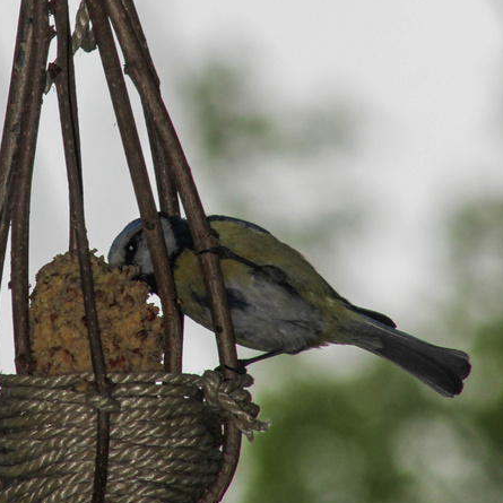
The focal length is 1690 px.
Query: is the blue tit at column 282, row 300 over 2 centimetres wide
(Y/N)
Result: Y
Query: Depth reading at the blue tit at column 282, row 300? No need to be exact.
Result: 53 centimetres
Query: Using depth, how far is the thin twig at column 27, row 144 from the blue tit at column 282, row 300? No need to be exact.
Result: 12 centimetres
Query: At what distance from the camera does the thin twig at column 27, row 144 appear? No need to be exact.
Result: 46 centimetres
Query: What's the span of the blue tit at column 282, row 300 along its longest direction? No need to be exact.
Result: 12 centimetres
